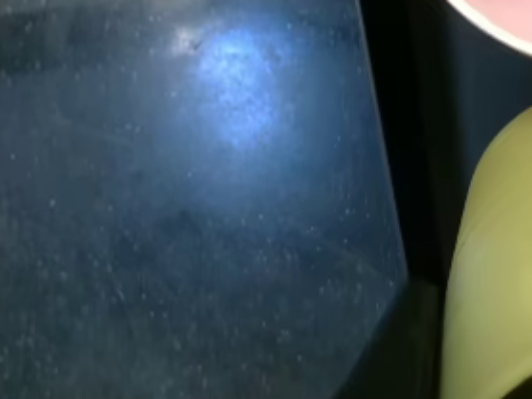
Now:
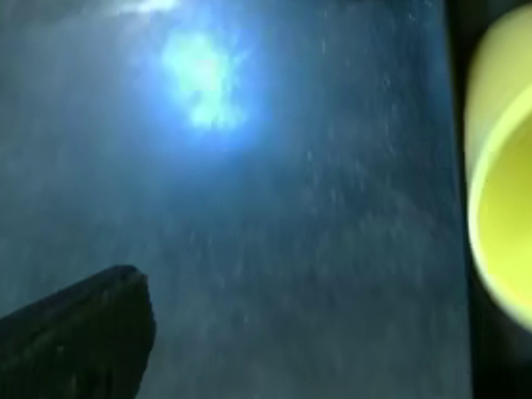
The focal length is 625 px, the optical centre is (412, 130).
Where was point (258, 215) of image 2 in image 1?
[207, 286]
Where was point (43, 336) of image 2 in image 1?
on the gripper
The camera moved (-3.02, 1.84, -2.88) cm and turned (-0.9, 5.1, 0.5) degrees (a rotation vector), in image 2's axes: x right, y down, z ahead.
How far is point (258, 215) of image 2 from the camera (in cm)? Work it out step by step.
Same point in image 1: (207, 286)
Lens distortion: small
Without the rotation = (207, 286) rotated by (0.9, -5.1, -0.5) degrees = (146, 283)
Disparity in x = 146 - 258 = -112 px
Pixels from centre = 146 - 412 = -266 px
Depth = (focal length × move right - pixels from centre × move ahead) / disparity = (625 × (-3.02) - (-266) × (-2.88)) / (-112) = (-1887.5 - 766.08) / (-112) = -2653.58 / (-112) = 23.7 cm
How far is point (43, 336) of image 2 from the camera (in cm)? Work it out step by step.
Same point in image 1: it moves with the camera, so can't triangulate
Depth ≈ 7.9 cm
